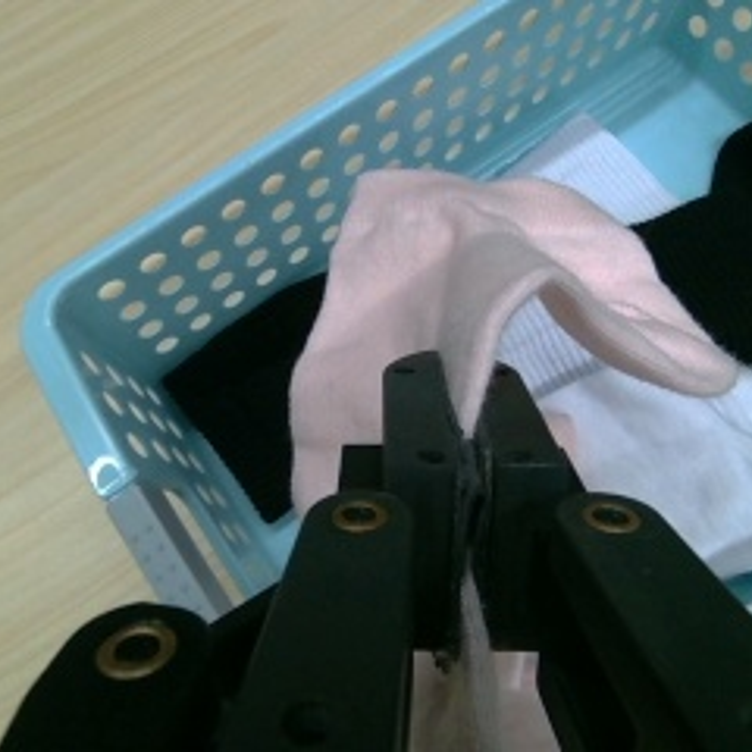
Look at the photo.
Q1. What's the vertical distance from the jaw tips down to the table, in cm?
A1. 14.7 cm

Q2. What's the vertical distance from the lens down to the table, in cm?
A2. 25.9 cm

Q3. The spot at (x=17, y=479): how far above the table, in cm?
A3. 0.0 cm

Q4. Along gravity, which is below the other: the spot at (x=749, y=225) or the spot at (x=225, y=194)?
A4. The spot at (x=749, y=225)

